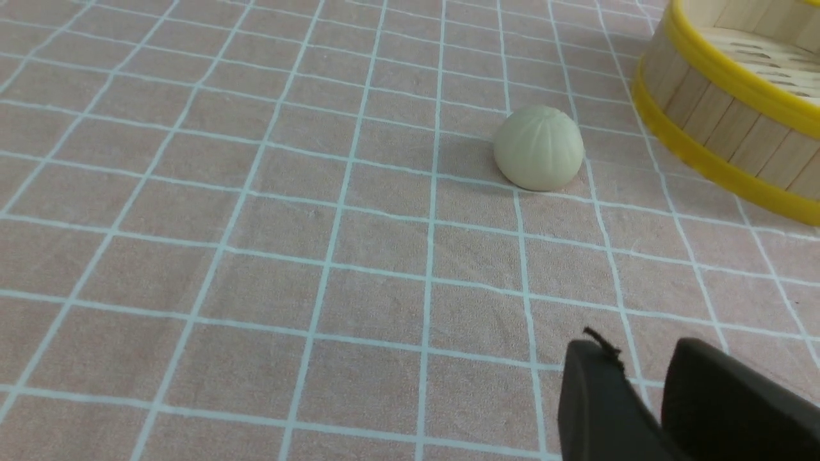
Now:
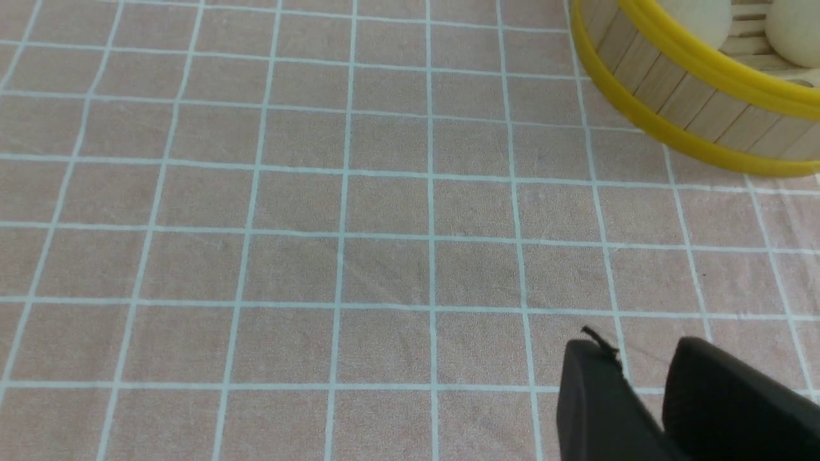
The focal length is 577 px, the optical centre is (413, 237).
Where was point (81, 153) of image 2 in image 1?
[182, 126]
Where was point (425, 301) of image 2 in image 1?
[518, 287]
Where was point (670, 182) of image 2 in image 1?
[746, 224]
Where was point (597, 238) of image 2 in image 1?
[686, 258]
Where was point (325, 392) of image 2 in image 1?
[418, 353]
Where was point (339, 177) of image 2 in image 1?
[428, 177]
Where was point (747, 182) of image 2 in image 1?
[818, 234]
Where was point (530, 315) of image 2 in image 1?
[629, 315]
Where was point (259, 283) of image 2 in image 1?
[349, 249]
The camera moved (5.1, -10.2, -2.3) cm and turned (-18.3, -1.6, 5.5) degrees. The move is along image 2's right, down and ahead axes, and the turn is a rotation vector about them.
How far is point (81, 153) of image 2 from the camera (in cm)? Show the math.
In image 1: (182, 126)
Lens distortion: small
Without the rotation = (182, 126) rotated by (18.3, 1.6, -5.5) degrees = (155, -56)
Disparity in y = -56 - 153 = -209 px
Pixels from centre = -56 - 237 = -293 px
Depth = (focal length · move down - pixels from centre · move ahead) / disparity = (577 · (-10.2) - (-293) · (-2.3)) / (-209) = (-5885.4 - 673.9) / (-209) = -6559.3 / (-209) = 31.4 cm
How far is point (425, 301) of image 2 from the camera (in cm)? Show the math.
In image 1: (518, 287)
Lens distortion: small
Without the rotation = (518, 287) rotated by (18.3, 1.6, -5.5) degrees = (533, 88)
Disparity in y = 88 - 301 = -213 px
Pixels from centre = 88 - 237 = -149 px
Depth = (focal length · move down - pixels from centre · move ahead) / disparity = (577 · (-10.2) - (-149) · (-2.3)) / (-213) = (-5885.4 - 342.7) / (-213) = -6228.1 / (-213) = 29.2 cm
